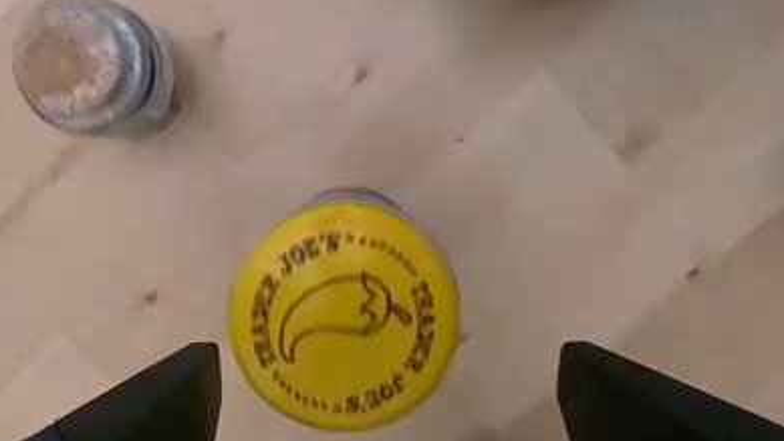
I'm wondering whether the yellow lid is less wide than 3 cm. no
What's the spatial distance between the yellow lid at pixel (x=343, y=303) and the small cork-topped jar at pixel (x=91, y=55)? ~10.4 cm
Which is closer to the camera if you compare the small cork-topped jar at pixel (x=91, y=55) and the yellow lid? the yellow lid
